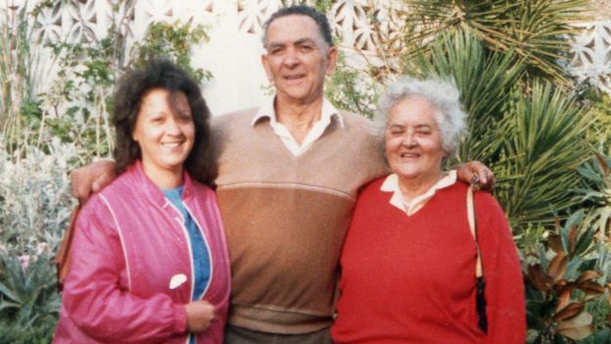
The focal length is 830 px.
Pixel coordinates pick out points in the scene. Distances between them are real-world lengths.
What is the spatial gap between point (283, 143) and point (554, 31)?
16.6ft

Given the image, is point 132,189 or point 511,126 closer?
point 132,189

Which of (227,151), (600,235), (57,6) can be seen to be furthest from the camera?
(57,6)

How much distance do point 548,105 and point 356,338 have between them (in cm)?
452

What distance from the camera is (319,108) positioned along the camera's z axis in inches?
153

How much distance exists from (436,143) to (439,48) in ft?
13.1

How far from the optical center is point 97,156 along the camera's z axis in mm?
6914

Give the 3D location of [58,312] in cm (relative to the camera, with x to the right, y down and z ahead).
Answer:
(-150, 85, 504)

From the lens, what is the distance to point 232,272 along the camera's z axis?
11.9 feet

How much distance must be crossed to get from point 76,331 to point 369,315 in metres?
1.17

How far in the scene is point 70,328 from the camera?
10.6ft

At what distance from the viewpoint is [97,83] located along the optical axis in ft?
26.0

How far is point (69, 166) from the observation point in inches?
263

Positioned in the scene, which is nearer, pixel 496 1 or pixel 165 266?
pixel 165 266

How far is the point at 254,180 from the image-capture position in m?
3.64

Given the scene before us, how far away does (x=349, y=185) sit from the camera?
12.1 feet

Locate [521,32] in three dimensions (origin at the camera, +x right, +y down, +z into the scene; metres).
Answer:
(2.02, -1.30, 7.78)

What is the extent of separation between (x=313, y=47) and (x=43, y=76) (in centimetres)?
530

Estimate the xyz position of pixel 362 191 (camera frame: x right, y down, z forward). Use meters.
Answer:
(0.26, 0.09, 3.75)

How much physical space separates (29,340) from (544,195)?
4559 mm

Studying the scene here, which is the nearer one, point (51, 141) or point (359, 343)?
point (359, 343)

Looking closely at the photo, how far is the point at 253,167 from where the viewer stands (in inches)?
145

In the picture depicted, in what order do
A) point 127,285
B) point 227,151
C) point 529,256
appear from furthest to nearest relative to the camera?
point 529,256 → point 227,151 → point 127,285
